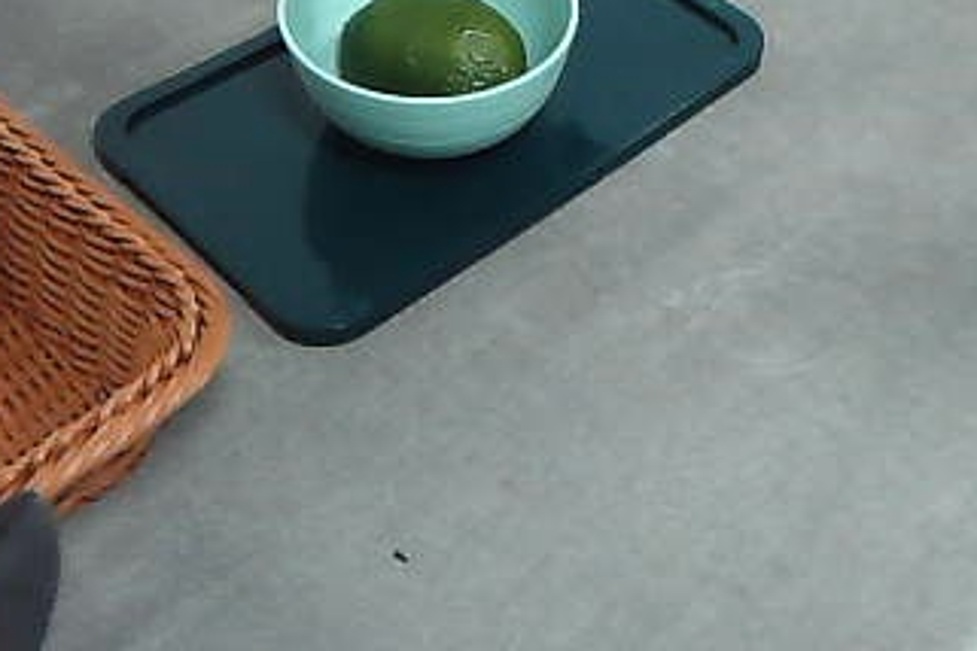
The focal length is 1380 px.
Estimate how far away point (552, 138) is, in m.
0.586
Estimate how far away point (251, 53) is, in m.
0.614
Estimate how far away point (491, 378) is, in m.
0.499
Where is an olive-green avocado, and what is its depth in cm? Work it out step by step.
Location: (427, 41)
Edge pixels: (342, 41), (521, 41)
Apparent span = 521 − 342 = 179 px
Real span ≈ 7.4 cm
Distance from the camera = focal length × real span ÷ apparent span = 1380 × 7.4 ÷ 179 = 57.1 cm
